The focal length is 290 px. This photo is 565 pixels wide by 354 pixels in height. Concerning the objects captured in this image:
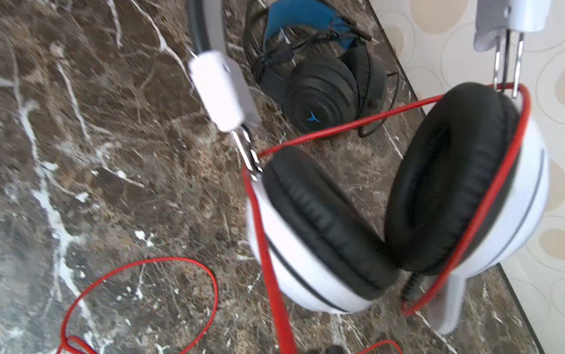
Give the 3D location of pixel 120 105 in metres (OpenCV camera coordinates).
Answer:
(-0.175, -0.073, 0.356)

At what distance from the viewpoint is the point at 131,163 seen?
34.3 cm

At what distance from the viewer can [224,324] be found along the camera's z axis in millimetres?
328

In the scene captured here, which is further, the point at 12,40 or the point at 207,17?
the point at 12,40

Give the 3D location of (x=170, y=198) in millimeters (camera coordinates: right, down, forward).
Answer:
(-123, 24, 345)

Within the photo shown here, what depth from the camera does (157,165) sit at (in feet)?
1.15

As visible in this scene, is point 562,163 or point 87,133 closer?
point 87,133

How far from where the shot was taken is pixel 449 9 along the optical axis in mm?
457

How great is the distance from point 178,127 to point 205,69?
0.23 meters

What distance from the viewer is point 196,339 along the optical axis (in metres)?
0.32

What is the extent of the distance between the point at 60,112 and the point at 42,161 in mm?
51

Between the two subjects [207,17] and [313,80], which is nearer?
[207,17]

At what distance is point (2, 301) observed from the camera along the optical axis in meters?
0.28

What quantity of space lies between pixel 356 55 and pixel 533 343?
600 mm

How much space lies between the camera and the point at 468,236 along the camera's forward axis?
11.7 cm

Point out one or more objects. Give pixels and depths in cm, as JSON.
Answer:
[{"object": "black headphones", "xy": [322, 91], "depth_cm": 34.0}, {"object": "white headphones", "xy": [314, 264], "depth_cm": 13.6}]

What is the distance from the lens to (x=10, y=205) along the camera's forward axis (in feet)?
1.00

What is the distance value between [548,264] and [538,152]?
1.693 ft
